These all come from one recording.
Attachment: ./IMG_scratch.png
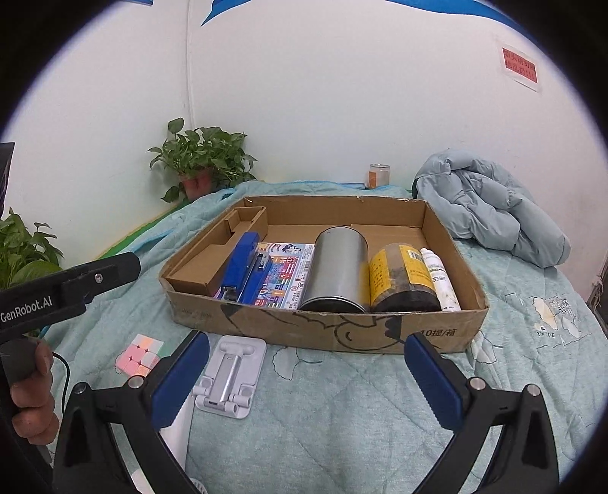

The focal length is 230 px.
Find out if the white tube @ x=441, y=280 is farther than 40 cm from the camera No
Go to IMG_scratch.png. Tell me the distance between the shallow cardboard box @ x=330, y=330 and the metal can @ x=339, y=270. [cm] 6.7 cm
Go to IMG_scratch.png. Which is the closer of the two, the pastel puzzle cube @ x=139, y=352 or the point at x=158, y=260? The pastel puzzle cube @ x=139, y=352
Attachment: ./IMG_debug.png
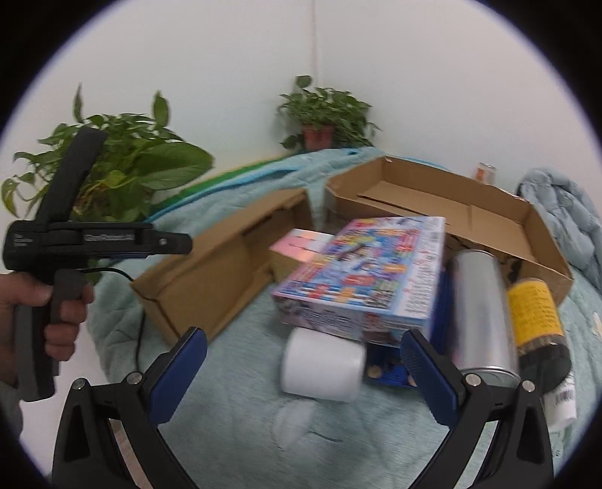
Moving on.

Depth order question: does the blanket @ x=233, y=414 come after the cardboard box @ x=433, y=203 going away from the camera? No
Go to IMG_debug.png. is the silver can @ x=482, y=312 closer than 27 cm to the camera Yes
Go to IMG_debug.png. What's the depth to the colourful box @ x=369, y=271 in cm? 17.7 cm
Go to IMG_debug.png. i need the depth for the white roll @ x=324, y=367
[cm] 15.3 cm
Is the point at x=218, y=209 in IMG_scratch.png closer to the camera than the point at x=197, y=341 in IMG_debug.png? No
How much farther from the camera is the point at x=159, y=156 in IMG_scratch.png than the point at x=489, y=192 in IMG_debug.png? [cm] 33.8 cm
